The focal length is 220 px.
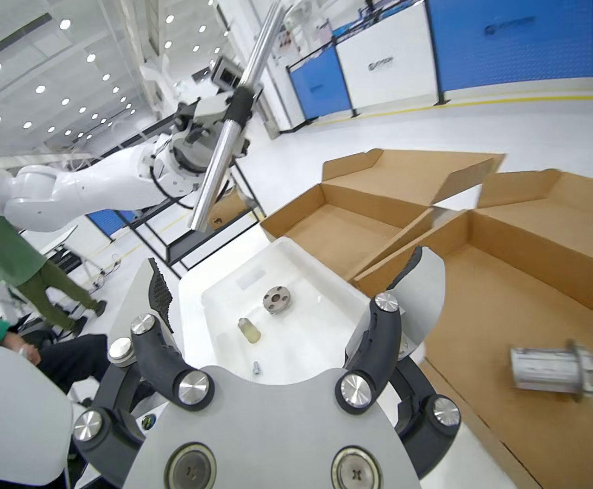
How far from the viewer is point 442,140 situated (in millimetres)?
1907

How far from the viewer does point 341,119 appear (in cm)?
386.0

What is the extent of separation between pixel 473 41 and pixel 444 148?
4.702ft

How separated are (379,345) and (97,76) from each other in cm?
648.3

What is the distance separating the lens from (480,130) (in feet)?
5.813

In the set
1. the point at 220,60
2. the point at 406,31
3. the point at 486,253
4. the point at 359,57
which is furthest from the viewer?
the point at 359,57

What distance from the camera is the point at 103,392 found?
0.065 m

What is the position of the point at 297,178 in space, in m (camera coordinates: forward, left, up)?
(2.609, -0.158, 0.673)

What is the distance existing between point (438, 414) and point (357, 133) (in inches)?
133.58

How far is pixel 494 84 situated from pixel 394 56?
1.246 meters

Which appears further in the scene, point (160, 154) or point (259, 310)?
point (259, 310)

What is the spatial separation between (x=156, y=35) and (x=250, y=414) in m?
6.219

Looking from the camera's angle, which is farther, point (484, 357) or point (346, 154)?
point (346, 154)

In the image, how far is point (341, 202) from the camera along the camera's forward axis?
0.578 m

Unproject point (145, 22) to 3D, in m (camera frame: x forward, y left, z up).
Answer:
(3.887, 2.576, 4.031)

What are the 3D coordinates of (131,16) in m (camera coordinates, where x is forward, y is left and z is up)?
(3.324, 2.448, 3.582)

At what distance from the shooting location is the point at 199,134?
0.239m

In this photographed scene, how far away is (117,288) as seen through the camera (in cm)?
240.5

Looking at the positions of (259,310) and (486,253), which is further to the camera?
(259,310)

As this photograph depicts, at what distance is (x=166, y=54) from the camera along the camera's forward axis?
4496 mm

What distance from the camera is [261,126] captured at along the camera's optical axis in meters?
4.704

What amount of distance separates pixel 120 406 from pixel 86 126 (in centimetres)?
663.3

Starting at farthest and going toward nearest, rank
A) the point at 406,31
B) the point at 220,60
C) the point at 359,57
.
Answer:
the point at 359,57 → the point at 406,31 → the point at 220,60
